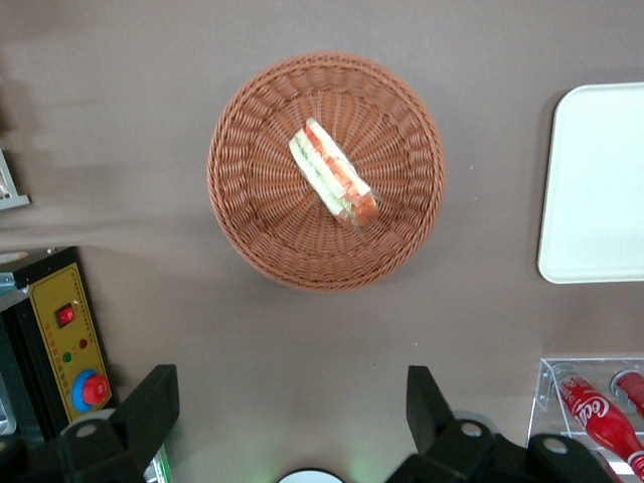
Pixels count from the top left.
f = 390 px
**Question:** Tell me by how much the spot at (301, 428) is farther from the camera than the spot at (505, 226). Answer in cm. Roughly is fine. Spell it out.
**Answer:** eleven centimetres

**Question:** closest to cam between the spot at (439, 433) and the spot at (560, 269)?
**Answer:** the spot at (439, 433)

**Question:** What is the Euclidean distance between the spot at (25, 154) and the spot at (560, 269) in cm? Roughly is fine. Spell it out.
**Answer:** seventy-seven centimetres

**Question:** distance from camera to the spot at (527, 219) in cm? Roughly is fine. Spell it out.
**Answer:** fifty-four centimetres

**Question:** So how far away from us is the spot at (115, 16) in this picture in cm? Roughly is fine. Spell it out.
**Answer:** forty-eight centimetres

